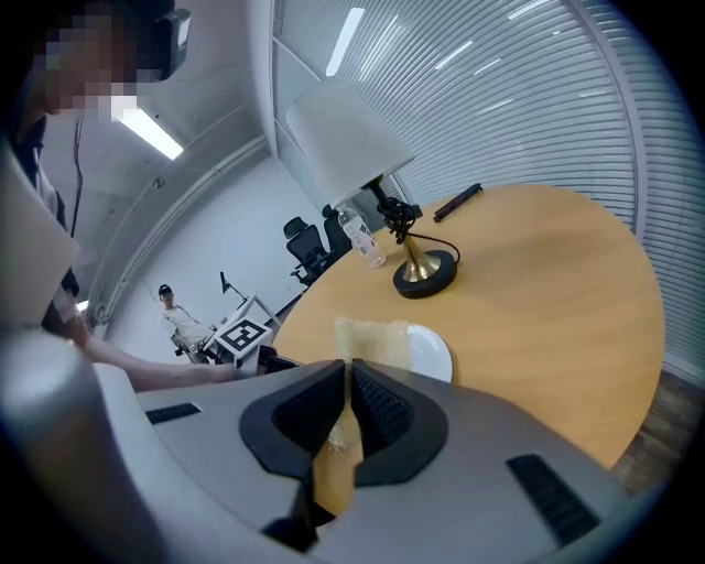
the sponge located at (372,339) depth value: 115 mm
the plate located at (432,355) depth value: 185 mm
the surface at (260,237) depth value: 2900 mm
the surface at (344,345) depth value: 115 mm
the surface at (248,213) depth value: 2764 mm
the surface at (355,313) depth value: 380 mm
